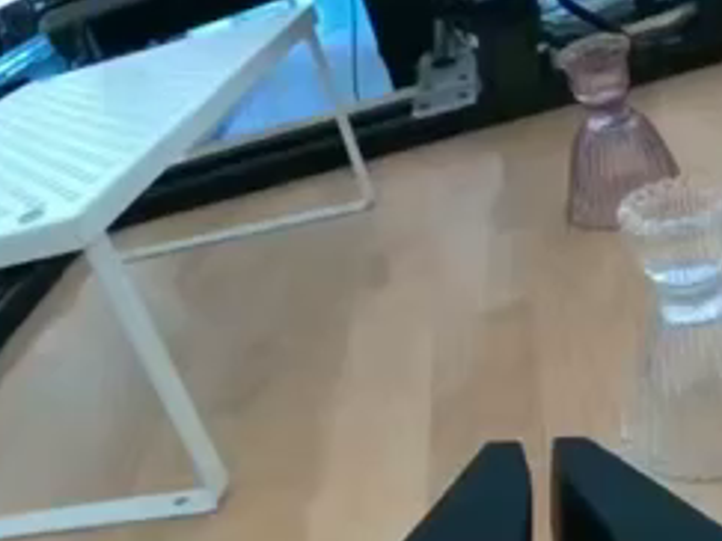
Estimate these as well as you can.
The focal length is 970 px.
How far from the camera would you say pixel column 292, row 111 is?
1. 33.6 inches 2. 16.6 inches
1.
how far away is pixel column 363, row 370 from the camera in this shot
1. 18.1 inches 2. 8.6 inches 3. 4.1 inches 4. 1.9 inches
1.
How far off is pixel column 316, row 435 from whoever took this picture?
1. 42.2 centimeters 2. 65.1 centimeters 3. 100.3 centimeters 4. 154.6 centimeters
1.
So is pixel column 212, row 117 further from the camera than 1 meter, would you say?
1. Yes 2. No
2.
